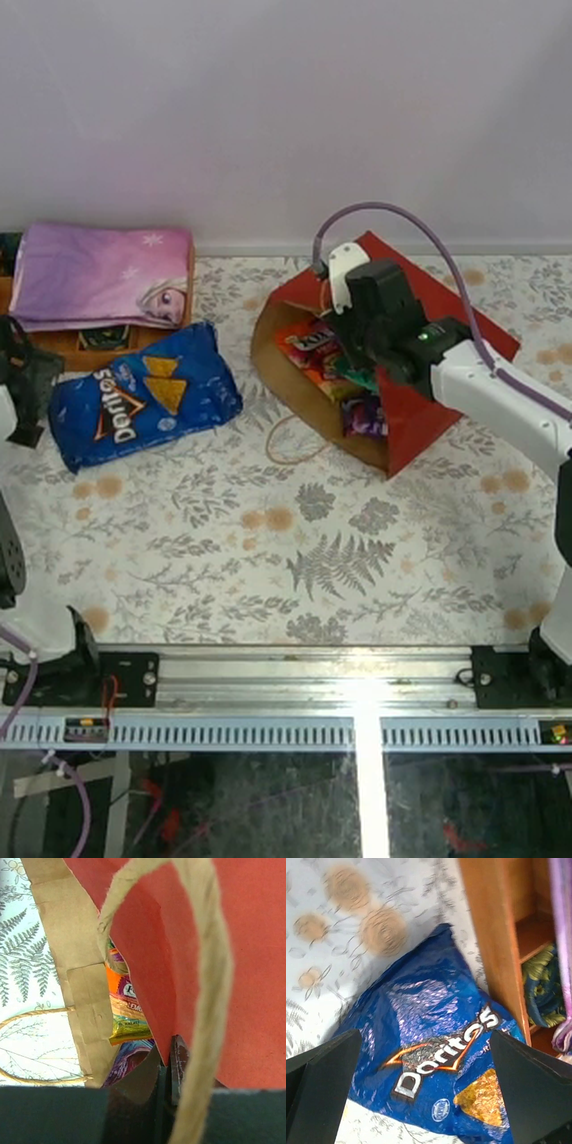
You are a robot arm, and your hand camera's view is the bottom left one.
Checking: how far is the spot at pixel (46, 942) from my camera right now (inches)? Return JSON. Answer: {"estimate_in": 12.0}
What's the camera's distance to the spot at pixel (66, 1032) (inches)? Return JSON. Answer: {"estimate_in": 12.0}
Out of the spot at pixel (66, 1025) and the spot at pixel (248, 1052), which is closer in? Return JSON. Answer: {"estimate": "spot at pixel (248, 1052)"}
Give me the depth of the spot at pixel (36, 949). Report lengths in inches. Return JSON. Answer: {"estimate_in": 12.0}
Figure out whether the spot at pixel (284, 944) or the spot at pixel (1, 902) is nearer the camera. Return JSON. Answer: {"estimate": "spot at pixel (284, 944)"}
